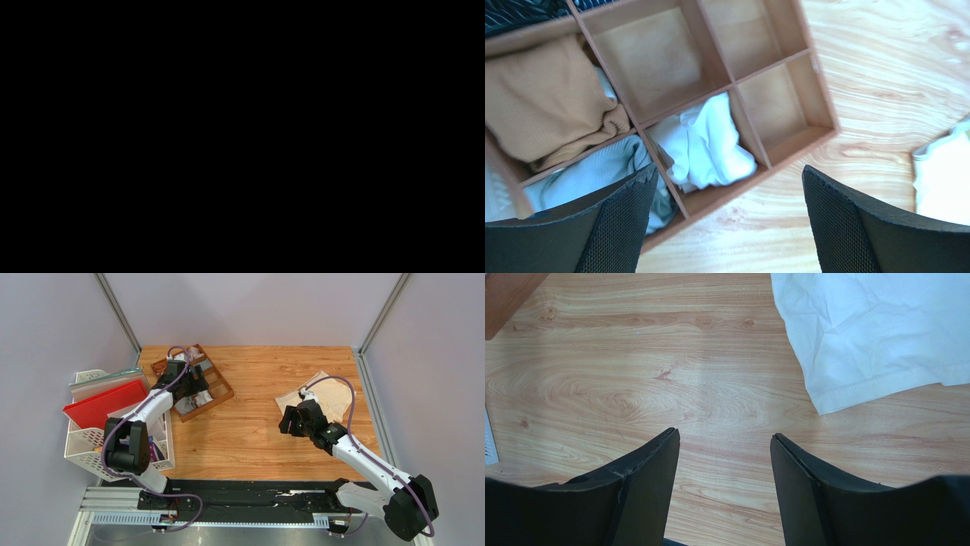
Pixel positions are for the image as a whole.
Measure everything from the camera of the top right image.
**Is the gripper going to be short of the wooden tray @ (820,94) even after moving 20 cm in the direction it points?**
No

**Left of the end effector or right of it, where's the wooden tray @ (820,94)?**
right

